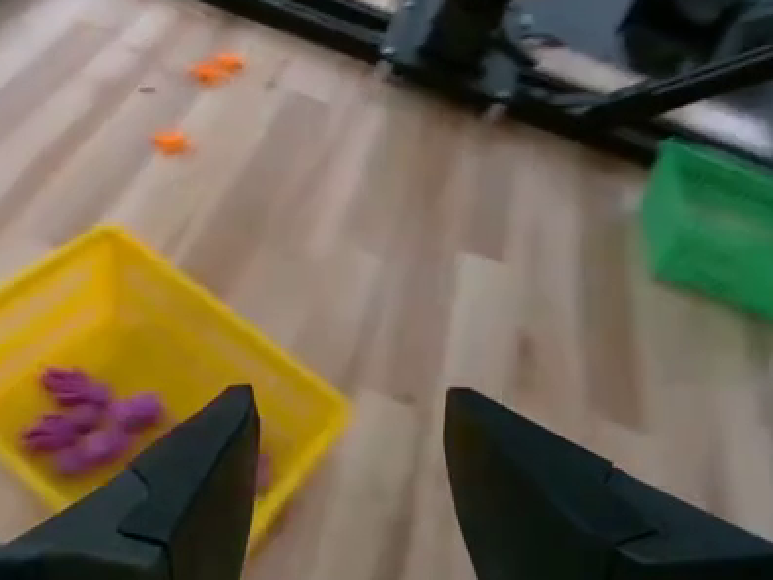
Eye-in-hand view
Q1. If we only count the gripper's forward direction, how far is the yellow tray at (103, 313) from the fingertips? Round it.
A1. 0.21 m

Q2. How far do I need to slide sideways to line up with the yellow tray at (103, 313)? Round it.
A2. Left: 0.11 m

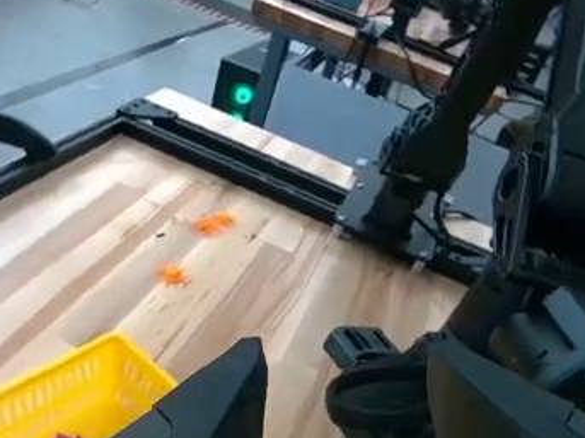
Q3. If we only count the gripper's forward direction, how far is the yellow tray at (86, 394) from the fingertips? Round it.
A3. 0.23 m

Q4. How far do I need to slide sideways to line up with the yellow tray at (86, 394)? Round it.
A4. Left: 0.16 m

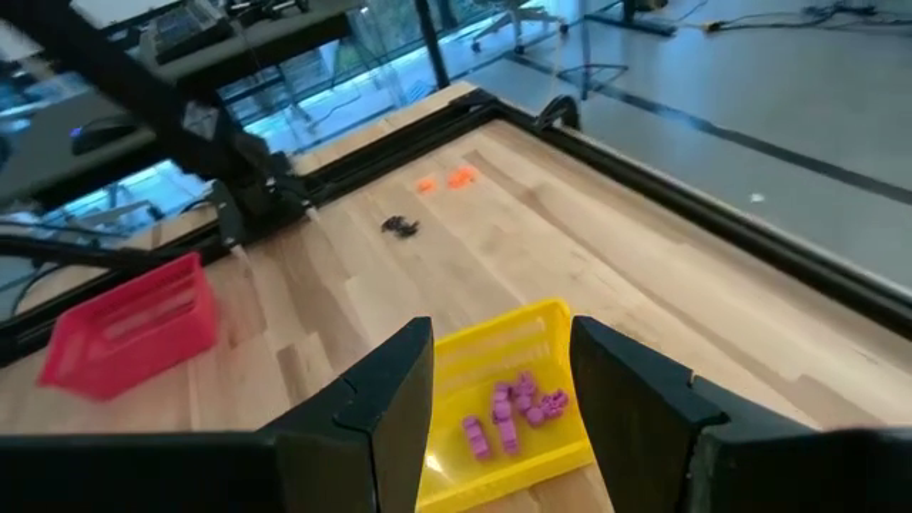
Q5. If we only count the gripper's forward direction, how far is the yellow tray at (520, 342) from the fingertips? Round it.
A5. 0.22 m

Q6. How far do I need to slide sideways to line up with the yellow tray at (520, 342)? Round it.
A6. Right: 0.03 m

